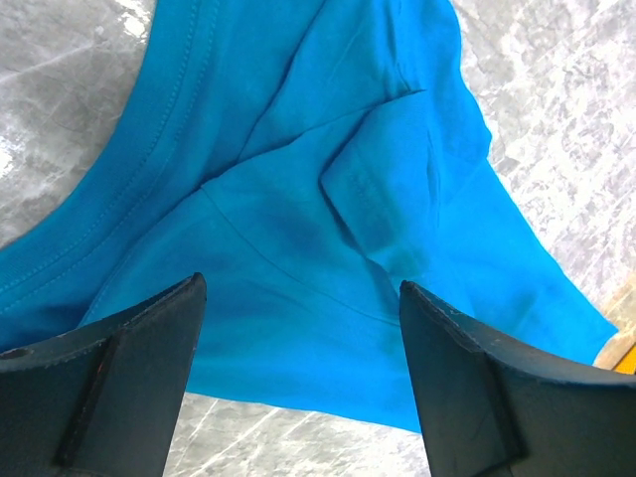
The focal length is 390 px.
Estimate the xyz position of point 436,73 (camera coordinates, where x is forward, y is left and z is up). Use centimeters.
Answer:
(20.0, -6.2, 8.7)

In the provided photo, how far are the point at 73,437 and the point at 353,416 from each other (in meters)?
0.271

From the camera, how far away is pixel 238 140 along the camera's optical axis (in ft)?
0.562

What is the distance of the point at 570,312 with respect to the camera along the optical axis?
1.386 ft

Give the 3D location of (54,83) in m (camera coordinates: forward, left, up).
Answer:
(0.134, 0.091, 0.055)

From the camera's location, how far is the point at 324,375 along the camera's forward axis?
26.7cm

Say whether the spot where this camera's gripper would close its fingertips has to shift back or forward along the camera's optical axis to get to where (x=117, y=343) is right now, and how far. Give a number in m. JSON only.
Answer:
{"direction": "back", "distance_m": 0.064}

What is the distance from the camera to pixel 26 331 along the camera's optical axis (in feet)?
0.530

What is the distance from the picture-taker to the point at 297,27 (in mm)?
164

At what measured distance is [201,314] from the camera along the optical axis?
145 millimetres

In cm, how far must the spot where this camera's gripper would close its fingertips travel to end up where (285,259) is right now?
5.6

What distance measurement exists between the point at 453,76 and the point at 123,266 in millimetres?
186

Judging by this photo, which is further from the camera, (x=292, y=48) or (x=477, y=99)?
(x=477, y=99)

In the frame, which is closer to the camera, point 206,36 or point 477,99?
point 206,36

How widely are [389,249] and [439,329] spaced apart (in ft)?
0.351

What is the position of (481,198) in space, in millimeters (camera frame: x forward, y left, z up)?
(267, -114, 30)

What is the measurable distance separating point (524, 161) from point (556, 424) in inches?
10.51

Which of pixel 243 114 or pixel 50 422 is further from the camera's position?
pixel 243 114

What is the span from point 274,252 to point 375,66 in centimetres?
10.2

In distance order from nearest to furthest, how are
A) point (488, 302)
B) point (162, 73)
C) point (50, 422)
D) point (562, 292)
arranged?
point (50, 422) → point (162, 73) → point (488, 302) → point (562, 292)

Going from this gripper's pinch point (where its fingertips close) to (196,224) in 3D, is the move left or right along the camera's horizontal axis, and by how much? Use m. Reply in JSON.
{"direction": "left", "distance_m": 0.047}

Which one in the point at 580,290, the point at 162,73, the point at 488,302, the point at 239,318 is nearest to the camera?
the point at 162,73

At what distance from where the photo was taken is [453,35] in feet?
0.641

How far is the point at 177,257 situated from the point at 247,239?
3.4 cm

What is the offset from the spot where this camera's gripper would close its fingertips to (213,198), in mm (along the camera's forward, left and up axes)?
(19, 39, 36)

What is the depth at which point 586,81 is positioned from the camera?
275mm

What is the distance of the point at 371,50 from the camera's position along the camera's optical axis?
7.03 inches
